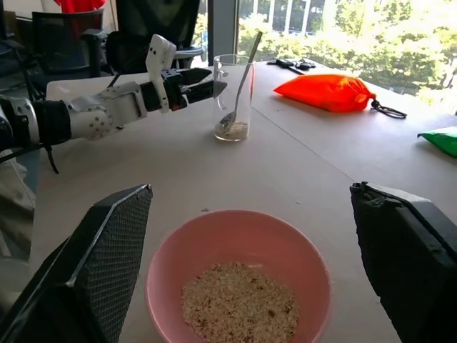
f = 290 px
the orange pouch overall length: 8 inches
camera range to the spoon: 18 inches
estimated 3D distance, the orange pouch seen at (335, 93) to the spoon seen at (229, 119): 10 inches
